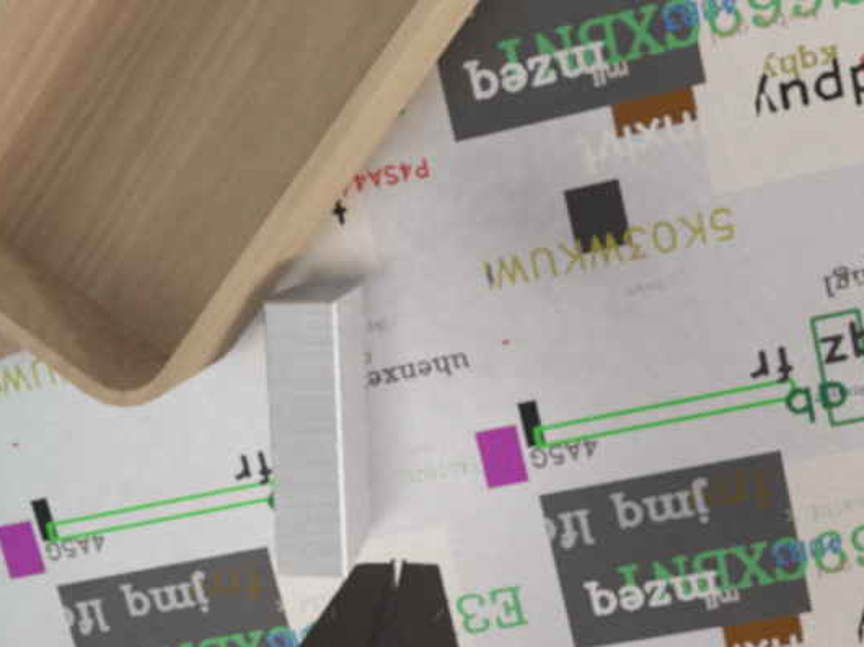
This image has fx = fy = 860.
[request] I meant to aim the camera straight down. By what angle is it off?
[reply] 15 degrees.
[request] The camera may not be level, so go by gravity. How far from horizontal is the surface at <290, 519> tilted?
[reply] 0 degrees.
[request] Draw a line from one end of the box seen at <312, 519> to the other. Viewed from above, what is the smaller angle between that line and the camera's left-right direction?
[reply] 88 degrees.
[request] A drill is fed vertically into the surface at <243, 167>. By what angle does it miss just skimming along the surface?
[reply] 90 degrees.
